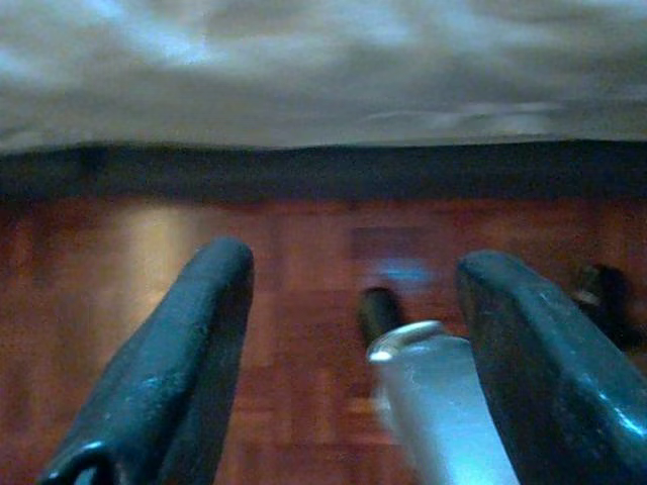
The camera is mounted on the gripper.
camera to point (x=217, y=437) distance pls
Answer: 0.068 meters
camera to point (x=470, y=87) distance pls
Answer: 0.262 meters
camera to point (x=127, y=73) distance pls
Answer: 0.258 meters
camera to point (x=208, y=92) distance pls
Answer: 0.266 meters
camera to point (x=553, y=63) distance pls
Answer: 0.249 meters
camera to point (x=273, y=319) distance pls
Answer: 0.667 meters
